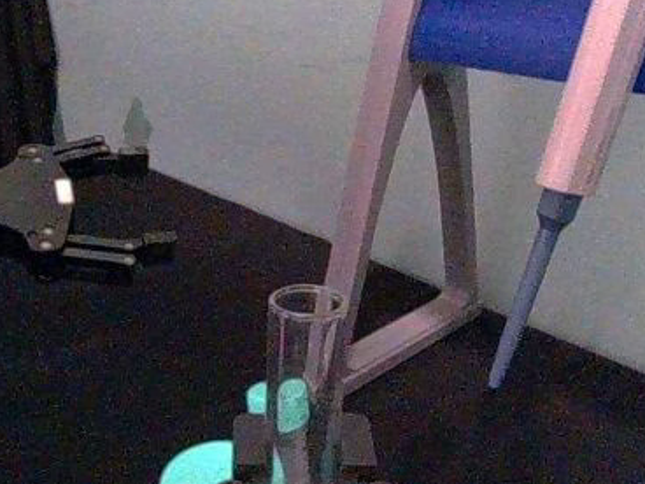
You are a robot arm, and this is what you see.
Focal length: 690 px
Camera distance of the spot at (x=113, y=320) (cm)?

51.2

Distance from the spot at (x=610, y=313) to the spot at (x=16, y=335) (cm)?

41.7

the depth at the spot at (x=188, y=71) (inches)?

29.3

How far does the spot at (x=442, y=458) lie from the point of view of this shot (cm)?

39.1

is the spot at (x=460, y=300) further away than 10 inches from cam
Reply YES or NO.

YES

